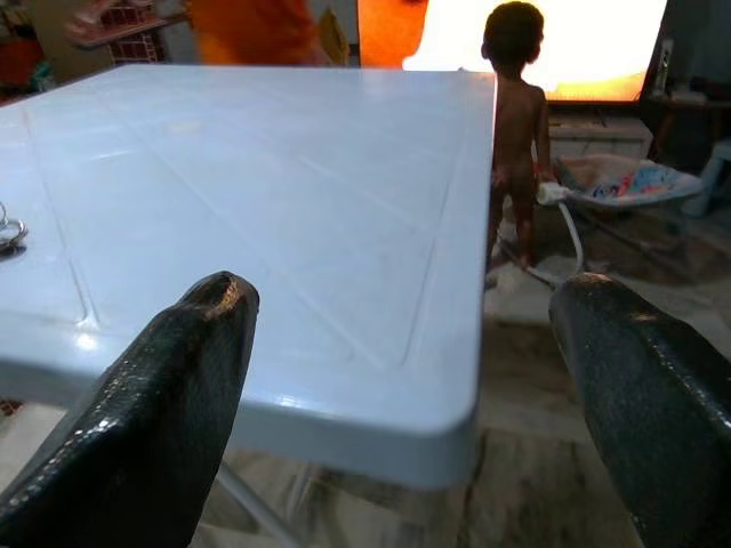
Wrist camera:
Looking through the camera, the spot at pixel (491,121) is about 576 millimeters away.
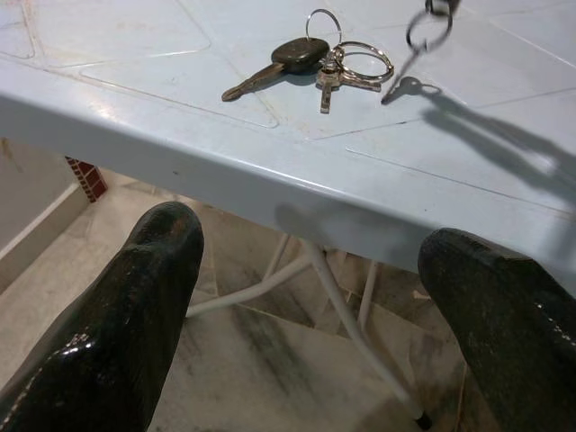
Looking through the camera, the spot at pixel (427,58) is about 257 millimeters away.
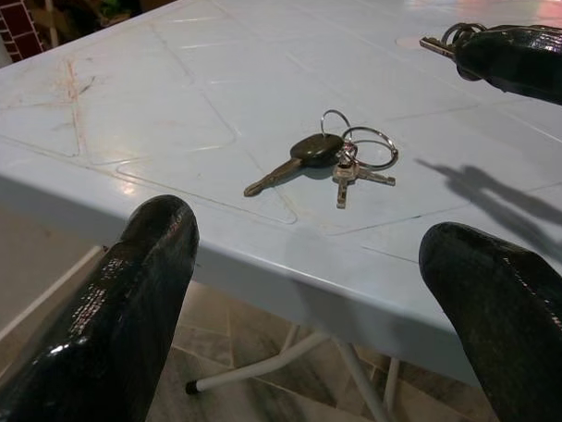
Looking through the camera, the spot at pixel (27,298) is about 904 millimeters away.
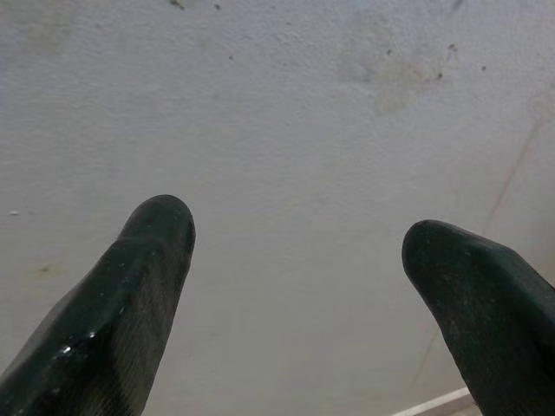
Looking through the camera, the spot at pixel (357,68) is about 298 millimeters away.
